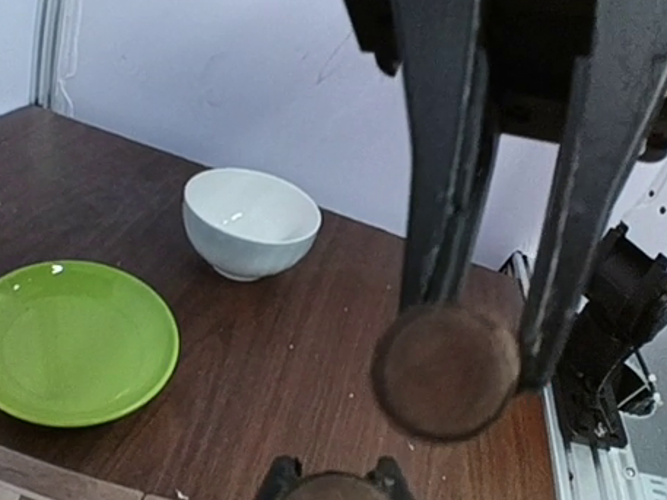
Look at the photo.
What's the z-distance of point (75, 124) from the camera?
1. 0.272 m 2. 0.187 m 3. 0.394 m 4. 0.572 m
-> 4.
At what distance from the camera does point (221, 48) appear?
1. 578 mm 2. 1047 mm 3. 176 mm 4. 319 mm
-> 1.
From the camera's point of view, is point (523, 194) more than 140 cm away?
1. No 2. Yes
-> 1.
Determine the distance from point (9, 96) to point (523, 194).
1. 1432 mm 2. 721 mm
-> 2.
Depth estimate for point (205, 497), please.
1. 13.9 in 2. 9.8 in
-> 2.
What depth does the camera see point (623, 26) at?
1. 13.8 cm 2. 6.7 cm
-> 2.
